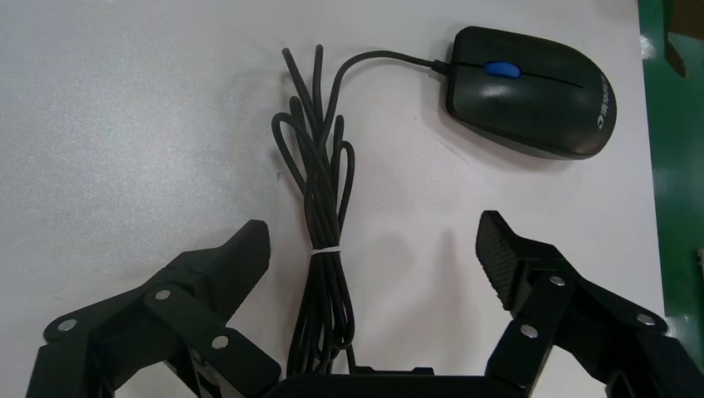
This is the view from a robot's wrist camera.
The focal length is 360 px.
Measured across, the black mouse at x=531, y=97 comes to 6 centimeters.
